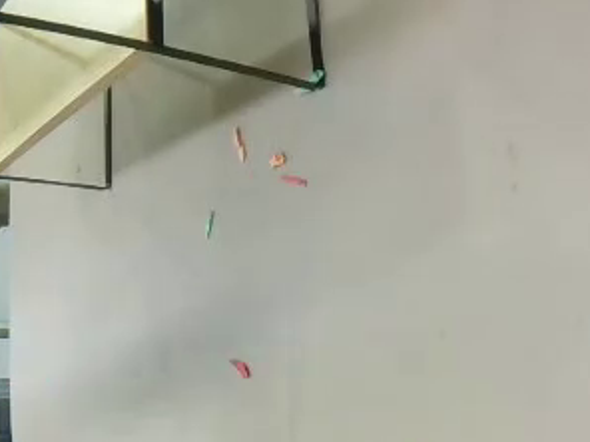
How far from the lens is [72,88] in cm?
57.7

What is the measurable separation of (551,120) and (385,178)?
0.142 meters

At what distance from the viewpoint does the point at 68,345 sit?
3.123 feet

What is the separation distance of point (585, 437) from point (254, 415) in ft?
1.041

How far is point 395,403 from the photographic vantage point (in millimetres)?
495

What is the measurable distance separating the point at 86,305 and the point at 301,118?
464 mm

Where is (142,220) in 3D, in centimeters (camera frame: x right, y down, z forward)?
(-17.3, -0.2, 80.4)

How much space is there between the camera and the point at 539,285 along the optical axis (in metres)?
0.417

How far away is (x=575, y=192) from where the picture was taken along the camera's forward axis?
0.402 m

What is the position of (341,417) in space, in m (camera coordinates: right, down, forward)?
(0.038, 0.149, 0.535)

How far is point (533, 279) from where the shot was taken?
42.0cm

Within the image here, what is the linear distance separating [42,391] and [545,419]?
0.829 meters

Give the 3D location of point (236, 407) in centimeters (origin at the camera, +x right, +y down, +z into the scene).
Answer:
(-5.1, 17.0, 63.8)

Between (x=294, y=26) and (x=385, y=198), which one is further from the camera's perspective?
(x=294, y=26)

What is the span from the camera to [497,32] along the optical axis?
452 millimetres

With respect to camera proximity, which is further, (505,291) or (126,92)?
(126,92)

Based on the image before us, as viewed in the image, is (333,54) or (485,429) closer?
(485,429)

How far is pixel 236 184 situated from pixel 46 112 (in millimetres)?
188

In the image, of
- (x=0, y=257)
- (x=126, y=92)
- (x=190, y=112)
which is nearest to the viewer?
(x=190, y=112)

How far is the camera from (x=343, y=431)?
53.1 cm

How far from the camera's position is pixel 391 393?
49.8 centimetres

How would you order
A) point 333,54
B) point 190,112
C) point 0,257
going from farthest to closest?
point 0,257 → point 190,112 → point 333,54

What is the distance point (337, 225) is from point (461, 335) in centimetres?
14.3
